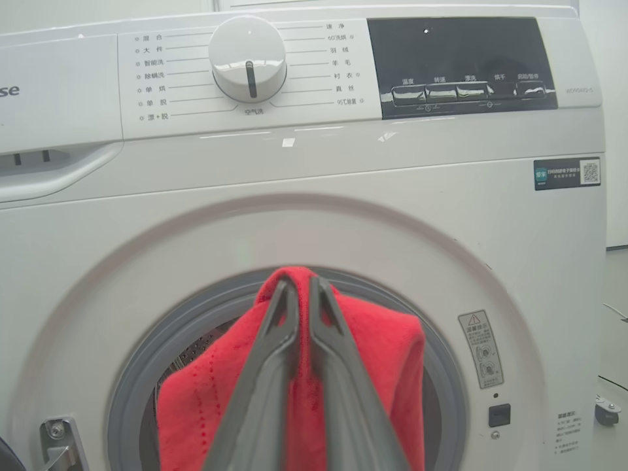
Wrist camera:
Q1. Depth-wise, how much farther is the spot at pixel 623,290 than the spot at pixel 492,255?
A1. From the viewpoint, the spot at pixel 623,290 is farther than the spot at pixel 492,255 by approximately 145.7 cm.

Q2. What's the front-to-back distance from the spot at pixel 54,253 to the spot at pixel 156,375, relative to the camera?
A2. Relative to the camera, the spot at pixel 156,375 is deeper than the spot at pixel 54,253 by 4.7 cm.

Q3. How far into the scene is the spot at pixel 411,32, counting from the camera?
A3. Measured from the camera, the spot at pixel 411,32 is 23.7 cm away.

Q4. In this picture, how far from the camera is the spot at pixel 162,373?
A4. The camera's distance to the spot at pixel 162,373 comes out to 24.9 cm.

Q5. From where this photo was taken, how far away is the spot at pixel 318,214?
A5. The spot at pixel 318,214 is at a depth of 23.8 cm.

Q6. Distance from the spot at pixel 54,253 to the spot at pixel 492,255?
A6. The 3D distance between the spot at pixel 492,255 and the spot at pixel 54,253 comes to 32.2 cm.

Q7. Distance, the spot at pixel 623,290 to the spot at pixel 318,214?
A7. The straight-line distance between the spot at pixel 623,290 and the spot at pixel 318,214 is 224.9 cm.

